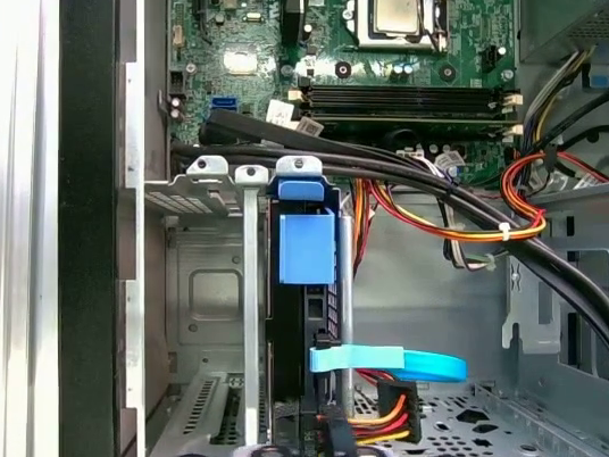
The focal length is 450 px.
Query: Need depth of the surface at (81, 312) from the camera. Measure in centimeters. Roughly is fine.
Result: Roughly 14 cm from the viewpoint.
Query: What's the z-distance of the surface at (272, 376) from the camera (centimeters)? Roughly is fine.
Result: Depth: 17 cm.
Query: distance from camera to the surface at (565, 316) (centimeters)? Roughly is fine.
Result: Estimated at 33 cm.
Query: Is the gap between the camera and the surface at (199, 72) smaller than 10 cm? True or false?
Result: False
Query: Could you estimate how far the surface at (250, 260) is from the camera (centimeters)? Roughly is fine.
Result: Around 17 cm.
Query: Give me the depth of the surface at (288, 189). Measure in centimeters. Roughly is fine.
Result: Maybe 17 cm.
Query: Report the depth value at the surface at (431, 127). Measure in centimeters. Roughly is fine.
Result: Estimated at 30 cm.
